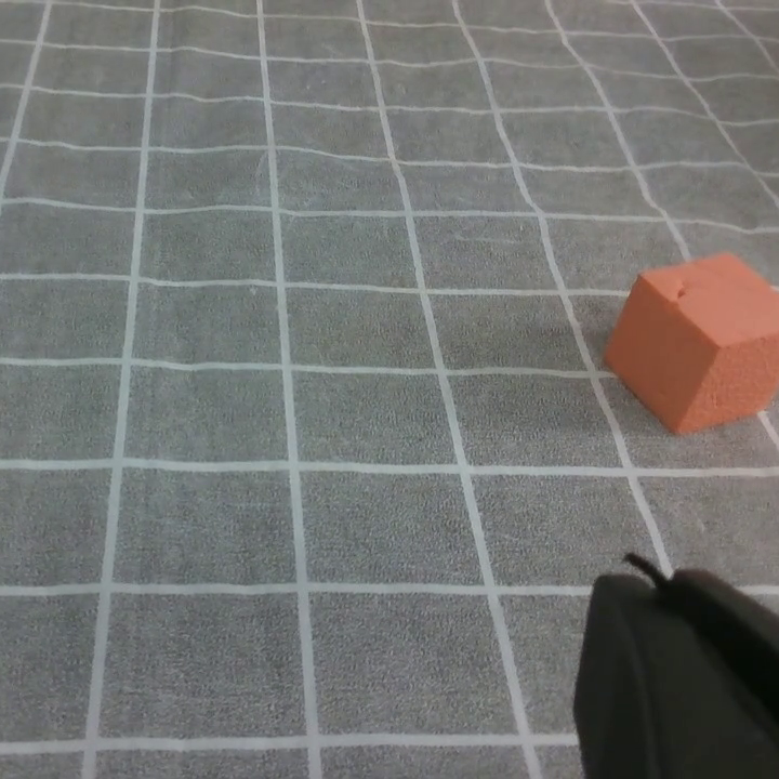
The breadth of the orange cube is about 0.055 m.
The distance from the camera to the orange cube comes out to 0.266 m.
